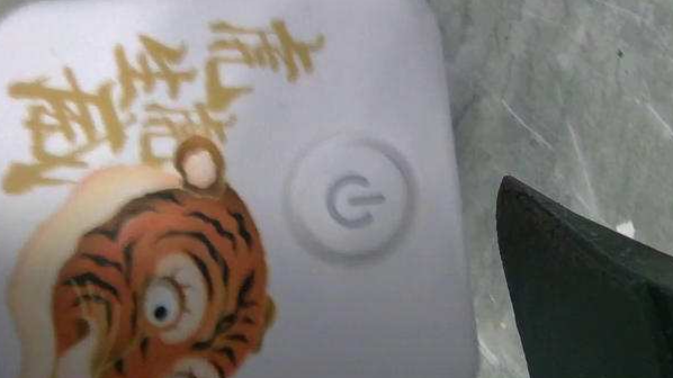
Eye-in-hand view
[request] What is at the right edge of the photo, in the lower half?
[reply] A dark gripper finger
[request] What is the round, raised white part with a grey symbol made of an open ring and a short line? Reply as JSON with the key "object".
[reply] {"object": "power button"}
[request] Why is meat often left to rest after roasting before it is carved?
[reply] Resting helps the meat keep its juices when it is cut.
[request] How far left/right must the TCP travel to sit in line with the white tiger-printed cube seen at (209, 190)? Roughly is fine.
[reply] 11 millimetres to the left
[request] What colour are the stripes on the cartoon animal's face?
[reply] Black
